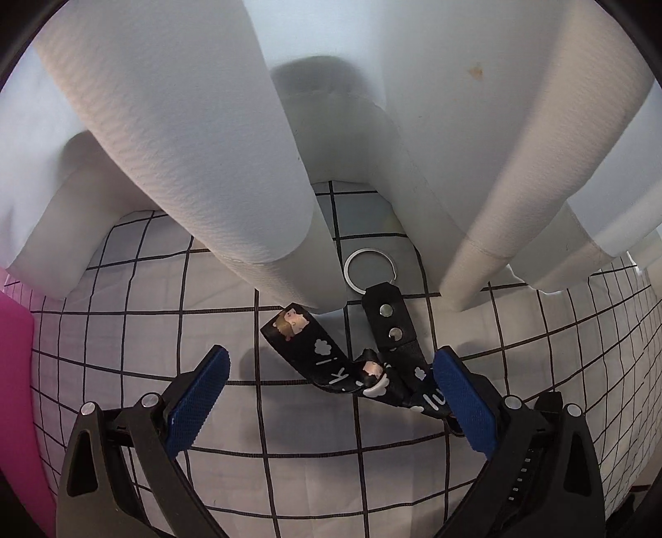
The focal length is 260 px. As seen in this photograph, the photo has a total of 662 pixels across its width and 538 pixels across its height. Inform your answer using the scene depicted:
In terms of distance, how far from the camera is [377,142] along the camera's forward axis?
121mm

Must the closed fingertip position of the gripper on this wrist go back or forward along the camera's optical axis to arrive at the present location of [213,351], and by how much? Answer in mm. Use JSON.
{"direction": "back", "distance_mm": 32}

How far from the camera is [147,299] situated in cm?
13.0

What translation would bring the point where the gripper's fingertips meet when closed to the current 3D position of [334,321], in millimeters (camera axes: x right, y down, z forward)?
(2, -12, 1)

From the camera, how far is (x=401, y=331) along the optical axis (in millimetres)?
125

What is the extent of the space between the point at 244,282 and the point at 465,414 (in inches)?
4.98

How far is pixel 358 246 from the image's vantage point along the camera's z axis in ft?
0.489

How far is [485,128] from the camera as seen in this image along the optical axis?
0.045 m

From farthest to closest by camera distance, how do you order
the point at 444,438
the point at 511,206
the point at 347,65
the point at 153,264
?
the point at 153,264 → the point at 444,438 → the point at 347,65 → the point at 511,206

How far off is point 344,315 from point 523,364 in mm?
127

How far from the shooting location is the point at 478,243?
0.230 feet

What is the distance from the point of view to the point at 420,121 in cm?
7.3

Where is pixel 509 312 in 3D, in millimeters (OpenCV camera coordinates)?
(120, 24, 138)

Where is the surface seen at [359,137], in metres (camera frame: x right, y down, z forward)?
(0.017, -0.080, 0.131)

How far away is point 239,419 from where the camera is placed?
110 millimetres

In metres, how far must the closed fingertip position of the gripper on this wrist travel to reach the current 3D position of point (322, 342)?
0.019

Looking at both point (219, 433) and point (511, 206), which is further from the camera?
point (219, 433)

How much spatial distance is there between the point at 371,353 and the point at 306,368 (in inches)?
1.25

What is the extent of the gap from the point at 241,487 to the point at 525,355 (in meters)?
0.191

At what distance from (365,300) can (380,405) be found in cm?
5.6

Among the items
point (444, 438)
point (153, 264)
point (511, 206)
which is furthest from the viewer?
point (153, 264)

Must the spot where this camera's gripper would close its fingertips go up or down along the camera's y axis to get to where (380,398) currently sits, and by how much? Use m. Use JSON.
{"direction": "down", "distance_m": 0.020}

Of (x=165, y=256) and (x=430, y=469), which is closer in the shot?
(x=430, y=469)

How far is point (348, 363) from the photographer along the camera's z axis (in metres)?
0.115

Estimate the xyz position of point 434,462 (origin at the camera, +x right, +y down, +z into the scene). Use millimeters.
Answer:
(57, 103, 104)

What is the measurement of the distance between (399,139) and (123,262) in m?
0.192

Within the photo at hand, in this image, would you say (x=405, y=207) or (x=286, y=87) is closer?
(x=286, y=87)
